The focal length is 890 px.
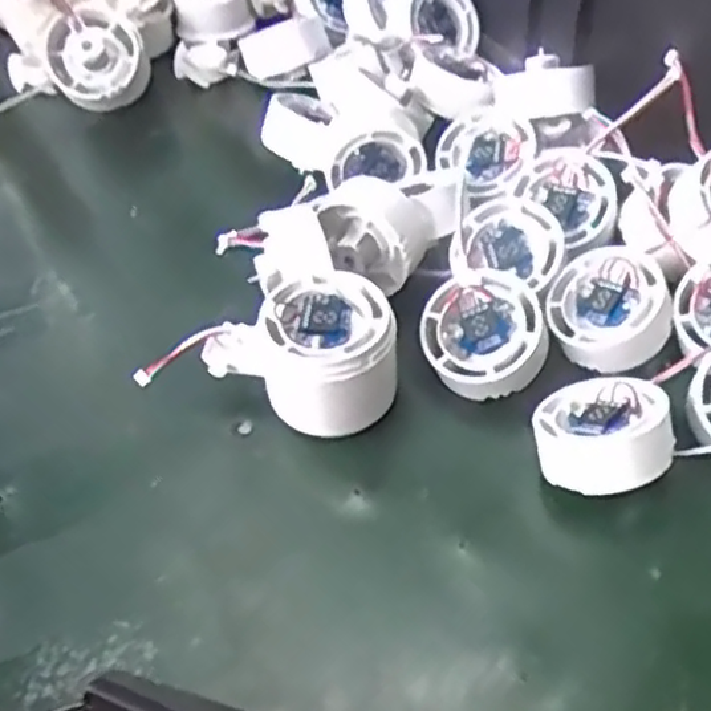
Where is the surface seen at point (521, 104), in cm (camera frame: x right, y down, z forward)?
(9.1, -13.7, 49.7)

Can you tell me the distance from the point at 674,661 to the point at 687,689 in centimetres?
1.1

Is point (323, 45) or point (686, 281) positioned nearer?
point (686, 281)

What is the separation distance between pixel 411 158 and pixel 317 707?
29.3cm

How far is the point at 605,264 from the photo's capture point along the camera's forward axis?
0.42 meters

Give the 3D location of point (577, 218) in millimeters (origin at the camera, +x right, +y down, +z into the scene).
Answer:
(112, -69, 453)

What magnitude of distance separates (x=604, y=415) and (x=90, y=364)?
0.24 meters

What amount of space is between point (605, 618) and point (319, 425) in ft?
0.47

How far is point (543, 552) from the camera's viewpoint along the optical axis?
0.35m

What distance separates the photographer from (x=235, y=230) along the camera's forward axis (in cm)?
49.7

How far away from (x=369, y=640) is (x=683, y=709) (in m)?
0.12

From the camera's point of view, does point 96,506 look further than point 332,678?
Yes

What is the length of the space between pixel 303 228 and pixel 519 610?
0.641ft

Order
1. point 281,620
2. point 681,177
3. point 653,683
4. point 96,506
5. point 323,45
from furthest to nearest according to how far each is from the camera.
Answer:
point 323,45
point 681,177
point 96,506
point 281,620
point 653,683

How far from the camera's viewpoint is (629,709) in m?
0.30

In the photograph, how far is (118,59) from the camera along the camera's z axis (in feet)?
1.83

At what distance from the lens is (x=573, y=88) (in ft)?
1.62

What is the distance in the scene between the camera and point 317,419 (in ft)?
1.25

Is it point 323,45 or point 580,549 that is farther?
point 323,45

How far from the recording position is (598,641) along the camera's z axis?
32.2 centimetres

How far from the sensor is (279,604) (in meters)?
0.35

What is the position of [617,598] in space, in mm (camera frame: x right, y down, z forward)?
(102, 94, 334)

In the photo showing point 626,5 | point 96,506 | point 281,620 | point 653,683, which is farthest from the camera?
point 626,5
